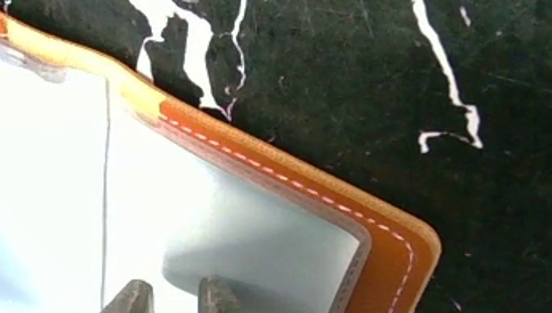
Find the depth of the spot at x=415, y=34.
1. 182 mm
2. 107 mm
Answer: 2.
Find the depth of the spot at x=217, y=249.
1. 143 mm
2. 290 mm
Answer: 1.
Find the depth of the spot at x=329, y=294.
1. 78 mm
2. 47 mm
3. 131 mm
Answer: 3.
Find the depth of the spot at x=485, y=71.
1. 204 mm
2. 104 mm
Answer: 2.
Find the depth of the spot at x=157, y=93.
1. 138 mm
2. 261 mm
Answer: 1.
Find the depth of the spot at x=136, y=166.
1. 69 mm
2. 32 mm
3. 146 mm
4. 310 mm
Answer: 3.
